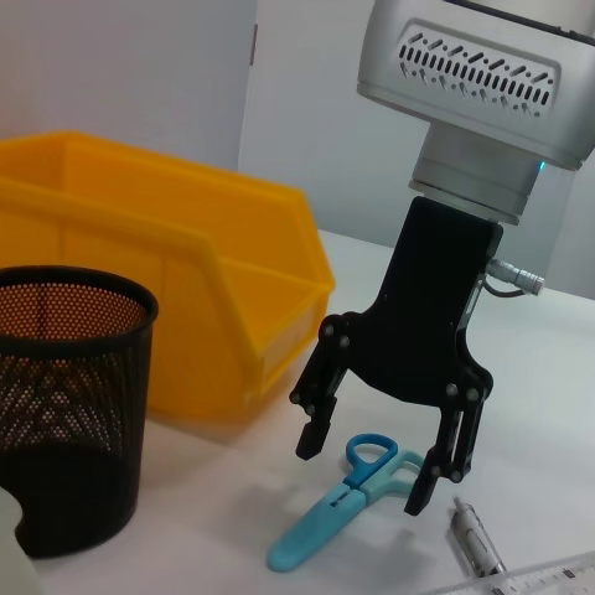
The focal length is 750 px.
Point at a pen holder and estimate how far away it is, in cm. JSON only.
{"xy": [66, 397], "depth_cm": 30.2}
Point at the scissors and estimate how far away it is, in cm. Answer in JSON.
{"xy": [332, 506], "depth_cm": 38.6}
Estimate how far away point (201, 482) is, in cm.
39.4
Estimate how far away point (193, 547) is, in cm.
35.0
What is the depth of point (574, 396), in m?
0.584
